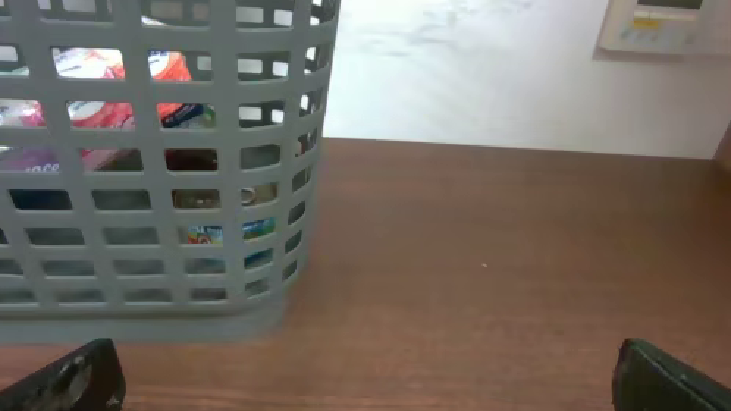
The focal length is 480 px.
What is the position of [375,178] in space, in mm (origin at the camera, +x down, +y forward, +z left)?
(-31, 534, -11)

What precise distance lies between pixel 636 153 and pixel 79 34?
679 millimetres

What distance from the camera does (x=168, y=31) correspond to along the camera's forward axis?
0.190 meters

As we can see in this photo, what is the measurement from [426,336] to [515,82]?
38.4cm

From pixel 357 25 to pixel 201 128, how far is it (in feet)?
1.245

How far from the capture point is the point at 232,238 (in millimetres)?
265

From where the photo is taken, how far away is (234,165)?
234 millimetres

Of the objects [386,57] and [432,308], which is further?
[386,57]

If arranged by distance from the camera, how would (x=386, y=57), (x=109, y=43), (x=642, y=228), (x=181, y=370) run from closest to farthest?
(x=109, y=43) → (x=181, y=370) → (x=642, y=228) → (x=386, y=57)

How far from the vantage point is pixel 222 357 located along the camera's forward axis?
306 millimetres

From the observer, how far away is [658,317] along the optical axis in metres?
0.373

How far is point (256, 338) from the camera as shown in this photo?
1.061 feet

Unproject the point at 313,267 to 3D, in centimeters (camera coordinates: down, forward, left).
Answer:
(5.0, 39.0, 4.2)

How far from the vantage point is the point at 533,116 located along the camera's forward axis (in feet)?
2.028

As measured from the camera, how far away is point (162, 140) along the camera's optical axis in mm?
220

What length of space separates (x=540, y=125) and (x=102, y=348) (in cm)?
62.0

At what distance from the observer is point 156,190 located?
23.6 centimetres

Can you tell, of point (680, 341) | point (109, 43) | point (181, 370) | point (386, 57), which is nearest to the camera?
point (109, 43)

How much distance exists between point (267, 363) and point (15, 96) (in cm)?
20.0

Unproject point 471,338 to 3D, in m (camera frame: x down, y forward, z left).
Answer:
(0.094, 0.339, -0.075)

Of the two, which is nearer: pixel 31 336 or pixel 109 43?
pixel 109 43

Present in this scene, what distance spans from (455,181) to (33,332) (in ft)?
1.342

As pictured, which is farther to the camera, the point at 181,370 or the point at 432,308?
the point at 432,308
